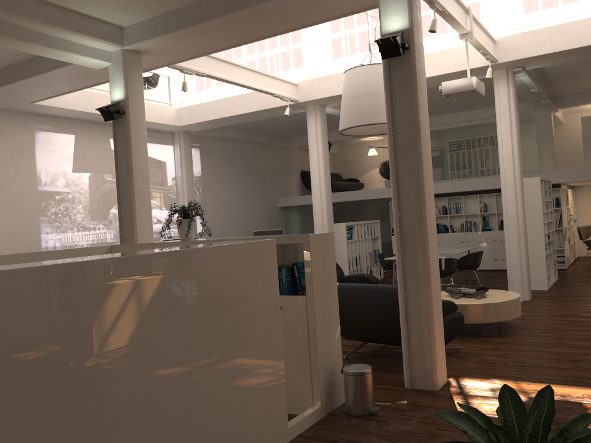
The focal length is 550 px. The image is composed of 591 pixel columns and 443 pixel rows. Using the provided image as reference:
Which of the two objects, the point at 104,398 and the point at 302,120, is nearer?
the point at 104,398

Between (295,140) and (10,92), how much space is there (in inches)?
489

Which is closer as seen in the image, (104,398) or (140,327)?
(104,398)

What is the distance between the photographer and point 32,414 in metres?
3.08

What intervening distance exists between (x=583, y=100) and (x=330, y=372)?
47.7ft

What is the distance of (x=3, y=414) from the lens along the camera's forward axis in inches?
116

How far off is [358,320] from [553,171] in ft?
40.1

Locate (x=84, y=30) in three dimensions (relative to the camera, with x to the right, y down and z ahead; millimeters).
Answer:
(-3135, -2832, 8203)

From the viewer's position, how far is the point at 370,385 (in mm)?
5762

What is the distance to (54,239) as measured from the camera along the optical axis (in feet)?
43.7

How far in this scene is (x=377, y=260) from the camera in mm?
16558

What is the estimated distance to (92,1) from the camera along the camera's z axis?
7.75 meters

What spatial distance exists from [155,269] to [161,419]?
105cm

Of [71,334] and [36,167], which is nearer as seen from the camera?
[71,334]

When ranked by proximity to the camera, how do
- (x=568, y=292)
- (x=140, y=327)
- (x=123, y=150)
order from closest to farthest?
(x=140, y=327) < (x=123, y=150) < (x=568, y=292)

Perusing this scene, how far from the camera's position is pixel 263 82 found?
12.4 metres

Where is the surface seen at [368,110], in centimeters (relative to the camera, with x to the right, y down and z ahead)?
(127, -194, 960)

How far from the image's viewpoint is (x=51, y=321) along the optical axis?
321cm

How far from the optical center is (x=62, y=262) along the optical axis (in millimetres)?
3379

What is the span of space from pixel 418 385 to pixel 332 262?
71.1 inches

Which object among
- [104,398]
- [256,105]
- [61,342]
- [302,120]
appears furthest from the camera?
[302,120]

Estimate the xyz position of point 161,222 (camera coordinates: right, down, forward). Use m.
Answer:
(-3.94, 0.04, 16.26)

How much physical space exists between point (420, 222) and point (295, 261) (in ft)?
4.95
